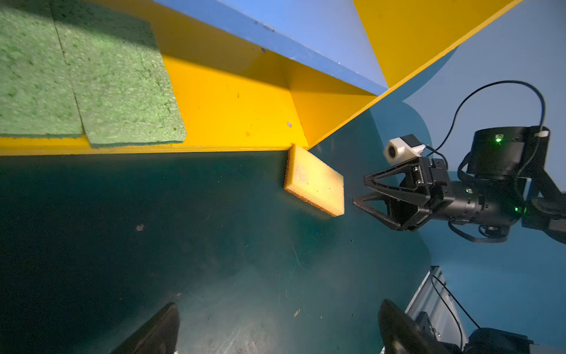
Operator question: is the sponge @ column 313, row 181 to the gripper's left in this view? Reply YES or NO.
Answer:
NO
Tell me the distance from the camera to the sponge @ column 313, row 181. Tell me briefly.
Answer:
The sponge @ column 313, row 181 sits 29.9 centimeters from the camera.
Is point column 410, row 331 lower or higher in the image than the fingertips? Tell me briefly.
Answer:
In the image, point column 410, row 331 appears lower than the fingertips.
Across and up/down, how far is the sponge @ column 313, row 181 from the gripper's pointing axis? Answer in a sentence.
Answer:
Move the gripper 5.6 centimeters to the right and 2.9 centimeters down.
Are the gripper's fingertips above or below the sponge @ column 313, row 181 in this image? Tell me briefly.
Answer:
The gripper's fingertips appear below the sponge @ column 313, row 181 in the image.
